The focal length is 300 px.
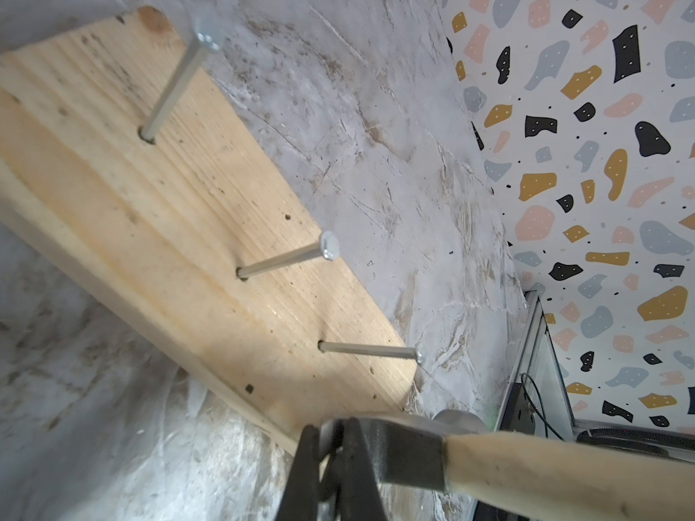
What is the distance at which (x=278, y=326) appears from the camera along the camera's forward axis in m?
0.12

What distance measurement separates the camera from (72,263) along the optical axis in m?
0.08

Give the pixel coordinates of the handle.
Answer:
(585, 477)

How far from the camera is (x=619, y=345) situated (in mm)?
549

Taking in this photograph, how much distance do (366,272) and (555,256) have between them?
46.4 cm

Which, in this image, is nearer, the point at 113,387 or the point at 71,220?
the point at 71,220

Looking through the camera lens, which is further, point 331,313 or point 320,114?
point 320,114

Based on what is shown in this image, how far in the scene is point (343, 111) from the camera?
23.5 cm

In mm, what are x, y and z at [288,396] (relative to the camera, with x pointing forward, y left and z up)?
(113, 23, -50)

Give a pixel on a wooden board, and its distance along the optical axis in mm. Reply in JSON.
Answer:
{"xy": [173, 226], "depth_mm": 91}

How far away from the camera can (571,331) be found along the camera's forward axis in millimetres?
578

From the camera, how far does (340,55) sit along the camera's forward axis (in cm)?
24.3

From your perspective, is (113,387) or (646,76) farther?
(646,76)

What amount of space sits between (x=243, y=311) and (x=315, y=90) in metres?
0.17

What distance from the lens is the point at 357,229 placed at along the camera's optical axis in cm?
22.5

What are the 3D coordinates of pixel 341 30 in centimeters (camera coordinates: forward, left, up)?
(25.0, 0.6, 17.6)

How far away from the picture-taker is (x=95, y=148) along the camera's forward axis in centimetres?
7.9

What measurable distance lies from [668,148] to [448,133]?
0.29m

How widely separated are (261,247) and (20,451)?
0.10m
